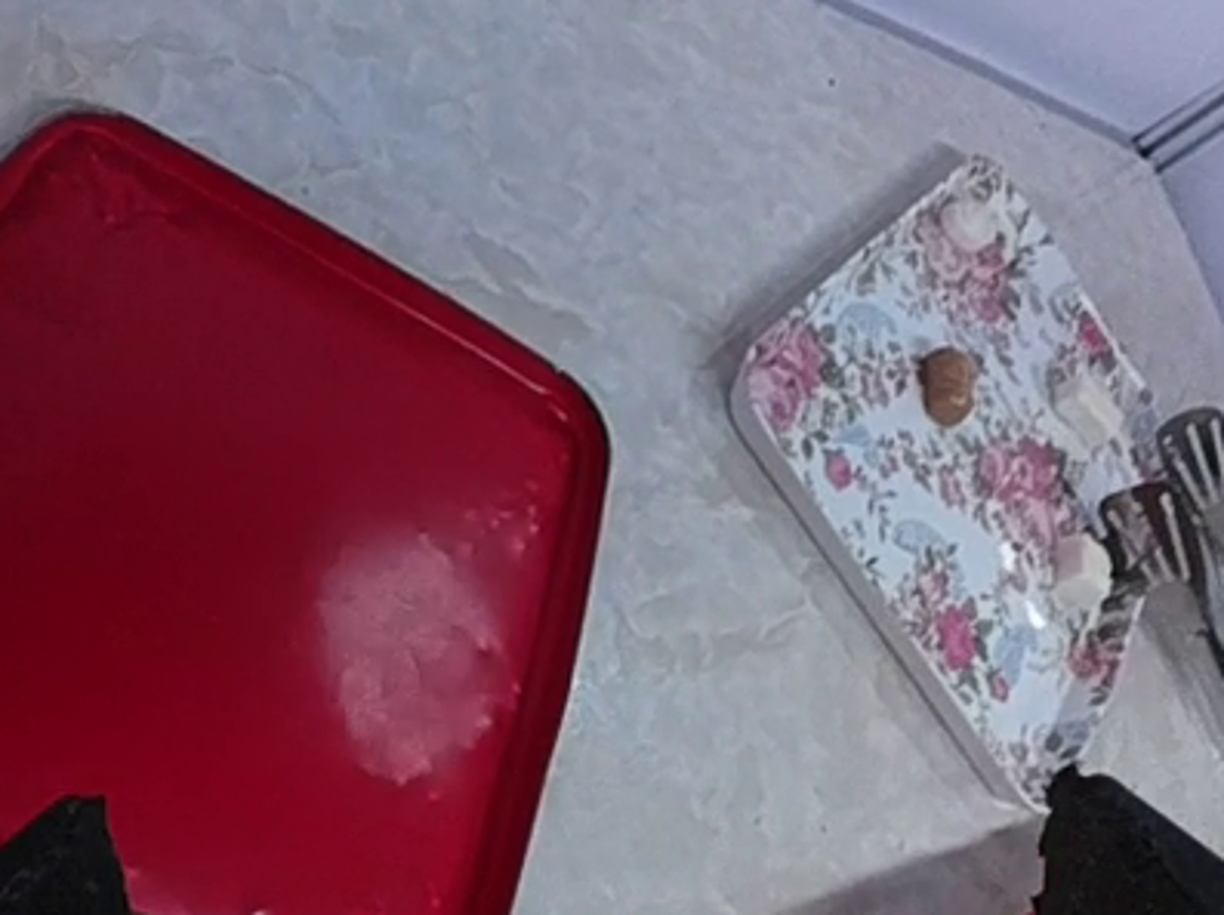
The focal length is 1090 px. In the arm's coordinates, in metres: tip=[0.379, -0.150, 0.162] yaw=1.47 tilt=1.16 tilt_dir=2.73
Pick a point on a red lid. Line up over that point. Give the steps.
Red lid: at (168, 509)
Spot straight below the gripper: (168, 908)
Gap right in the image ~ -0.011 m
Gap up in the image ~ 0.092 m
Image right, in the arm's axes = (cos(yaw), sin(yaw)) = (cos(1.47), sin(1.47)) = (0.101, 0.995)
Image up, in the arm's axes = (-sin(yaw), cos(yaw)) = (-0.995, 0.101)
Move = gap right * image right + gap up * image up = -0.011 * (0.101, 0.995) + 0.092 * (-0.995, 0.101) = (-0.093, -0.002) m
New position = tip + move = (0.379, -0.150) + (-0.093, -0.002) = (0.286, -0.152) m
Distance to move = sqrt((-0.093)**2 + (-0.002)**2) = 0.093 m
Lined up already (within 0.02 m)? 0.093 >= 0.02, so no
